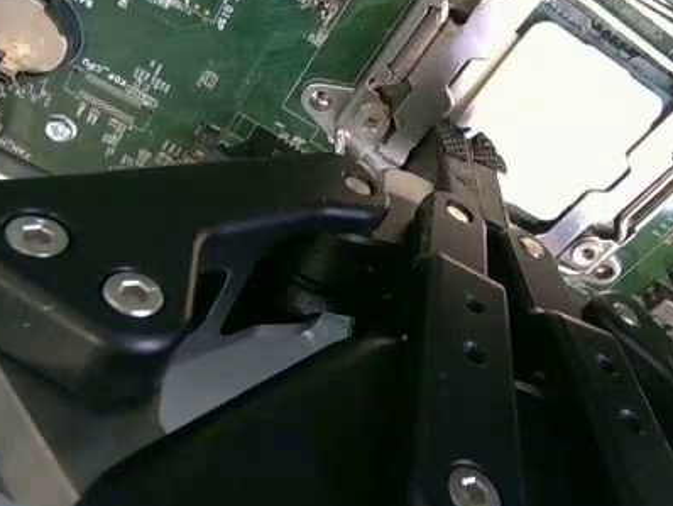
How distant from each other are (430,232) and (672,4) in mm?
83

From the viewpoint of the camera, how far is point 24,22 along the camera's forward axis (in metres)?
0.157

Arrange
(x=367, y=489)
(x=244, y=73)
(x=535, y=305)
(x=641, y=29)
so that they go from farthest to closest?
(x=244, y=73) > (x=641, y=29) > (x=535, y=305) > (x=367, y=489)

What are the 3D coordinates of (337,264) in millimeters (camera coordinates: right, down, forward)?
(0, 2, 108)

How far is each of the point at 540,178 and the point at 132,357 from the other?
0.397 ft

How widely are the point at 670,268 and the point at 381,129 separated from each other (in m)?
0.094

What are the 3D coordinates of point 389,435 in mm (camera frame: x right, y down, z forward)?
(6, 20, 74)

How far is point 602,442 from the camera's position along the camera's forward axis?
3.02 inches

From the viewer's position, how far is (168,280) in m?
0.076

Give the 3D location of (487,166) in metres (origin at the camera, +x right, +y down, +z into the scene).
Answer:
(0.034, -0.020, 0.149)

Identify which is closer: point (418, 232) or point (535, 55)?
point (418, 232)

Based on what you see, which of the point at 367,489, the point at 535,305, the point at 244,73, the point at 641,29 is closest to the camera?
the point at 367,489

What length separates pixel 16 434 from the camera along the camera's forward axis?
0.233ft

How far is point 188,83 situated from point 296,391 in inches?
4.45

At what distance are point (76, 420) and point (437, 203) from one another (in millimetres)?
67

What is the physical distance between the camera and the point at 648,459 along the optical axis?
3.00 inches

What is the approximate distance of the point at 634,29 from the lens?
142 mm

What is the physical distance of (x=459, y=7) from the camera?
0.142 meters

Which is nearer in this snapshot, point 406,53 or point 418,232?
point 418,232

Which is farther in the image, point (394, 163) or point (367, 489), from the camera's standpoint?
point (394, 163)

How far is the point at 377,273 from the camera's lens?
0.365 ft

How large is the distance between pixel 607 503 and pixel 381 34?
0.374 feet

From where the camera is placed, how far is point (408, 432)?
0.227 ft
